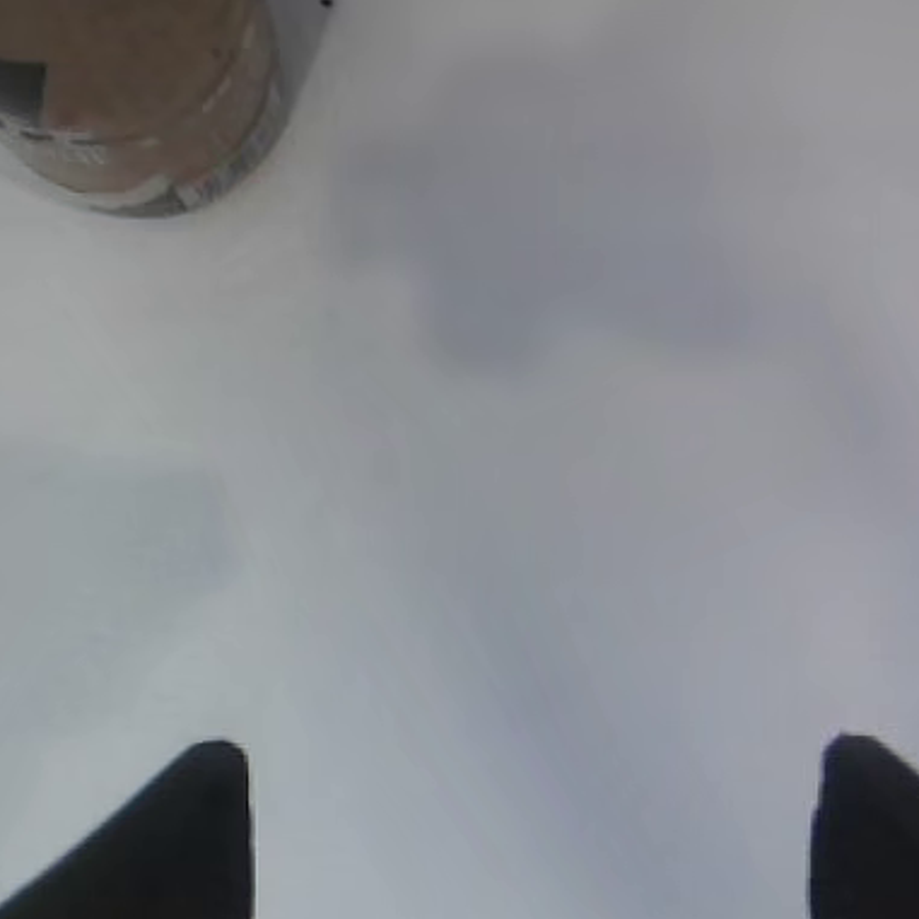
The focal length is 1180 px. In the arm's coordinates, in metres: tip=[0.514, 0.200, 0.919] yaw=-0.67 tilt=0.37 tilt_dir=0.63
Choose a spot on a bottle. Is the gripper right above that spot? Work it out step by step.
Bottle: pixel (129, 85)
Spot straight below the gripper: (456, 647)
Gap right in the picture: about -0.056 m
Gap up in the picture: about 0.096 m
Picture right, in the arm's axes = (cos(yaw), sin(yaw)) = (cos(-0.67), sin(-0.67)) = (0.784, -0.621)
Picture up, in the arm's axes = (-sin(yaw), cos(yaw)) = (0.621, 0.784)
Move = gap right * picture right + gap up * picture up = -0.056 * (0.784, -0.621) + 0.096 * (0.621, 0.784) = (0.016, 0.110) m
Goal = tip + move = (0.514, 0.200) + (0.016, 0.110) = (0.530, 0.310) m
Distance to move = sqrt(0.016^2 + 0.110^2) = 0.111 m
Lined up (within 0.02 m)? 0.111 >= 0.02, so no
